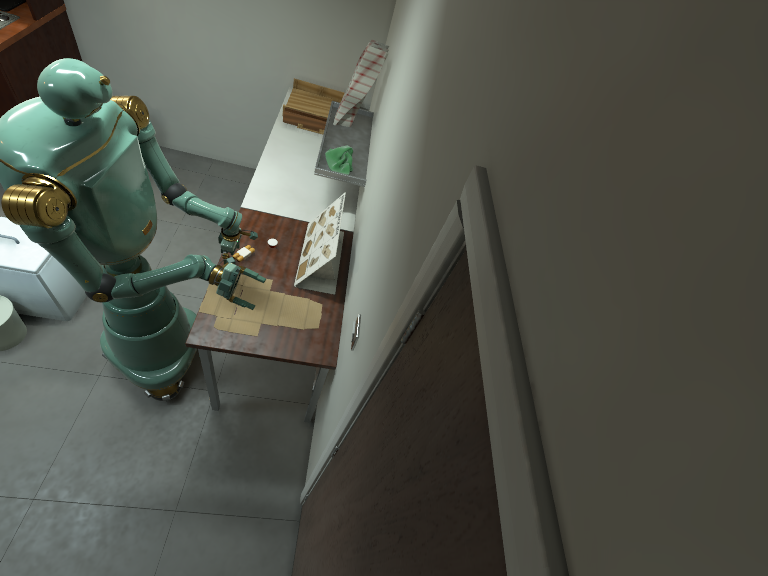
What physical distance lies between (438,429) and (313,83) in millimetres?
2919

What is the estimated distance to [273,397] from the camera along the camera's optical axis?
226.4 centimetres

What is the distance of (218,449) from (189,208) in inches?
50.41

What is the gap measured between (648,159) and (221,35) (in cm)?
310.0

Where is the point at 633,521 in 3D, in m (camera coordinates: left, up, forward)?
(-0.116, -0.109, 0.181)

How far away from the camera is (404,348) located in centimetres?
64.3

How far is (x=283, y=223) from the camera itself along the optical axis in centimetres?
200.7

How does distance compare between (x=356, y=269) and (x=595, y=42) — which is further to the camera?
(x=356, y=269)

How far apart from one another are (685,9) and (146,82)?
138.10 inches

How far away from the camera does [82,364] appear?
82.71 inches

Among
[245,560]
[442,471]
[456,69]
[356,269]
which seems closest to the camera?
[442,471]

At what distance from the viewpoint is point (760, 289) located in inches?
5.85

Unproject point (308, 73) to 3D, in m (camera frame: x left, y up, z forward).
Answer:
(0.532, 1.513, 2.738)

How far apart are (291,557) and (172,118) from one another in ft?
10.24

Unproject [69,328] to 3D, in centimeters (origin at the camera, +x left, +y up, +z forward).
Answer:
(177.7, -22.9, 219.3)

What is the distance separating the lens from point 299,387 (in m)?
2.34

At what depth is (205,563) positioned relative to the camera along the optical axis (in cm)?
174.9

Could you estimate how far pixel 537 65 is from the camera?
367 millimetres

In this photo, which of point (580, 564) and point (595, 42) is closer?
point (580, 564)

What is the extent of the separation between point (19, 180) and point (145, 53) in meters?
2.25

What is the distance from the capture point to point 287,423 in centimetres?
219.8

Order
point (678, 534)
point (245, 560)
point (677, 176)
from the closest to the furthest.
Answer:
point (678, 534)
point (677, 176)
point (245, 560)
